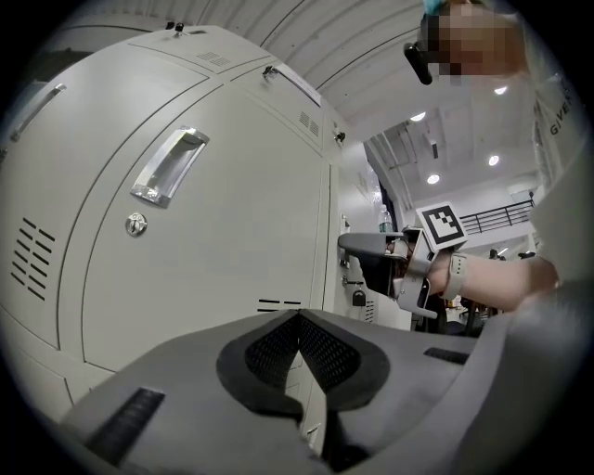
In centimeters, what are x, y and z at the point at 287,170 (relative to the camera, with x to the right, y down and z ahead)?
(-1.7, -11.6, 22.4)

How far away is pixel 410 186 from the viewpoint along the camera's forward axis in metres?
4.447

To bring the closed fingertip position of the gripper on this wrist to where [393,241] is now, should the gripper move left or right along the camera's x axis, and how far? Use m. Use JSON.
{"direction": "right", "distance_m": 0.132}

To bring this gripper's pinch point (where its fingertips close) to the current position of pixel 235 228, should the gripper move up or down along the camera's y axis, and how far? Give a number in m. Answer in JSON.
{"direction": "up", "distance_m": 0.064}

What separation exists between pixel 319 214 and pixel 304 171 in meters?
0.090

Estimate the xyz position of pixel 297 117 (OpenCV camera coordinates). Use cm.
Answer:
(0.1, -30.2, 28.6)

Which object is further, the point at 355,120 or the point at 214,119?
the point at 355,120

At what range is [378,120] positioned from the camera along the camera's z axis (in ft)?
3.467

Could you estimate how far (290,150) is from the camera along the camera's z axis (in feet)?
0.790

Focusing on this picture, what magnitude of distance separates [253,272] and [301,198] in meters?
0.144

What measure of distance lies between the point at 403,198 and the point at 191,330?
22.719 ft

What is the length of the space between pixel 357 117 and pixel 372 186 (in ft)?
3.542

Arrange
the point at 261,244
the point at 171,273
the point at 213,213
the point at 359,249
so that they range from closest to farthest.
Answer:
the point at 171,273 → the point at 213,213 → the point at 261,244 → the point at 359,249

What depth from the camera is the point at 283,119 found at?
0.248 meters

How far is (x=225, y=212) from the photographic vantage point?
5.71 inches

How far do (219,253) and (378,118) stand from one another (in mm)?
1774

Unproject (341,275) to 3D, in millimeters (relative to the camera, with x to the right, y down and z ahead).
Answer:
(88, 74, 268)

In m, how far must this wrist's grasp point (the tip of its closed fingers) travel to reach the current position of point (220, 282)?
0.089

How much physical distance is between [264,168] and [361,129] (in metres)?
1.647

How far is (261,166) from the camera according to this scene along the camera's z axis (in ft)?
0.619

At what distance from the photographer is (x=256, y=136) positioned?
0.192 metres

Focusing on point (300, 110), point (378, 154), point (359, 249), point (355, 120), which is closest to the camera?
point (359, 249)

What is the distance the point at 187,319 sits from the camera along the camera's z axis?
0.100 meters

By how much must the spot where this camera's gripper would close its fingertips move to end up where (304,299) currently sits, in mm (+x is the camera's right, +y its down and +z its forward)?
(4, 38, 89)

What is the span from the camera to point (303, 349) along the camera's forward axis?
95 millimetres

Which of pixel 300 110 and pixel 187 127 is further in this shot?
pixel 300 110

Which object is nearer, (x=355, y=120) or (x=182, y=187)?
(x=182, y=187)
